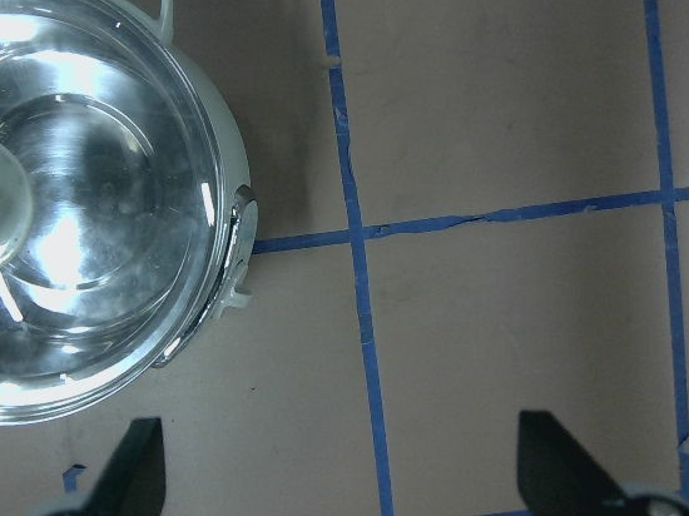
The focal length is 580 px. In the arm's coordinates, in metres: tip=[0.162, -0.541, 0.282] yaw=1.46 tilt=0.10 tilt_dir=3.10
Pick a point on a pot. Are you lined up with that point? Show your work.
Pot: pixel (74, 209)
Going straight down, the gripper lands at: (313, 288)
Offset right in the picture ≈ -0.140 m
Offset up in the picture ≈ 0.064 m
Picture right, in the arm's axes = (cos(yaw), sin(yaw)) = (cos(1.46), sin(1.46)) = (0.111, 0.994)
Picture up, in the arm's axes = (-sin(yaw), cos(yaw)) = (-0.994, 0.111)
Move = offset right · picture right + offset up · picture up = -0.140 · (0.111, 0.994) + 0.064 · (-0.994, 0.111) = (-0.079, -0.132) m
New position = tip + move = (0.162, -0.541) + (-0.079, -0.132) = (0.083, -0.673) m
Length of the move = √((-0.079)² + (-0.132)²) = 0.154 m
Lined up (within 0.02 m)? 0.154 ≥ 0.02, so no
